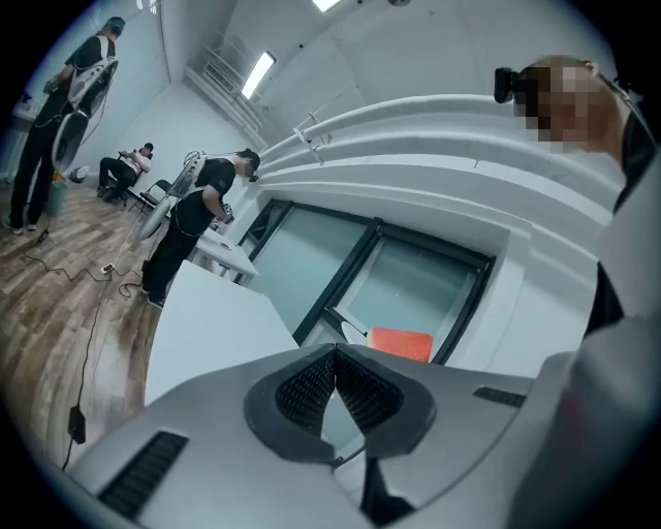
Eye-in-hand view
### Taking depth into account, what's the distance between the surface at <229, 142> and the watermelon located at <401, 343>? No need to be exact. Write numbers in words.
Four thousand four hundred ninety millimetres.

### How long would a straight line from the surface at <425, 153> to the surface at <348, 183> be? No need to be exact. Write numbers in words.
Seven hundred seventy-four millimetres.

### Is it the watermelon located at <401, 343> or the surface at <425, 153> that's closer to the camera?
The watermelon located at <401, 343>.

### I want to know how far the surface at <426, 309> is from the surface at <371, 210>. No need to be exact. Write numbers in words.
Eight hundred seventy-one millimetres.

